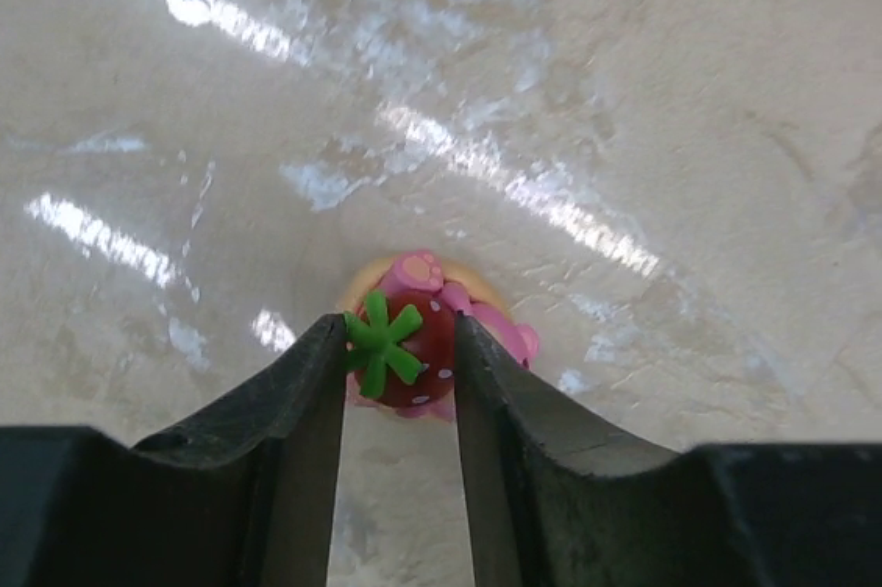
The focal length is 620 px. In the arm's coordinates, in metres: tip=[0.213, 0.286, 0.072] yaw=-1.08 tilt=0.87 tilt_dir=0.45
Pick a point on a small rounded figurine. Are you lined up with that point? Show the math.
Small rounded figurine: at (411, 292)
Spot straight below the gripper: (392, 305)
Gap right in the picture ≈ 0.004 m
Gap up in the picture ≈ 0.008 m
Picture right, in the arm's axes = (cos(yaw), sin(yaw)) = (cos(-1.08), sin(-1.08)) = (0.471, -0.882)
Picture up, in the arm's axes = (-sin(yaw), cos(yaw)) = (0.882, 0.471)
Move = gap right * picture right + gap up * picture up = 0.004 * (0.471, -0.882) + 0.008 * (0.882, 0.471) = (0.009, 0.000) m
Goal = tip + move = (0.213, 0.286) + (0.009, 0.000) = (0.222, 0.286) m
Distance to move = sqrt(0.009^2 + 0.000^2) = 0.009 m
Lined up (within 0.02 m)? 0.009 < 0.02, so yes
